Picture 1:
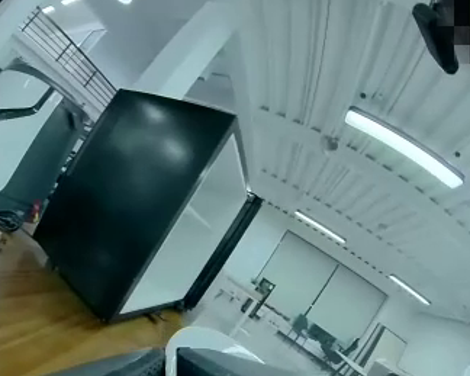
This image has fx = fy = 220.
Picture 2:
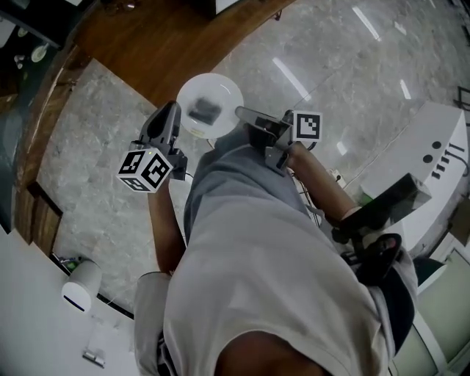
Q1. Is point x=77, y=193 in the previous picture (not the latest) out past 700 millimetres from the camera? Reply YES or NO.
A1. NO

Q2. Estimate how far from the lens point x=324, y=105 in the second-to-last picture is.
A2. Around 3018 millimetres

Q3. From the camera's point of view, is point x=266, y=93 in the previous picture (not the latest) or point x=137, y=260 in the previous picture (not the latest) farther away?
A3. Point x=266, y=93 in the previous picture (not the latest)

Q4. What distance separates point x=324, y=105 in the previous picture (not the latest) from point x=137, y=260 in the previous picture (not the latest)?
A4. Around 3223 millimetres

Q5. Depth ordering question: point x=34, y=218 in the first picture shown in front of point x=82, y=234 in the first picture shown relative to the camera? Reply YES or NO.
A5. NO

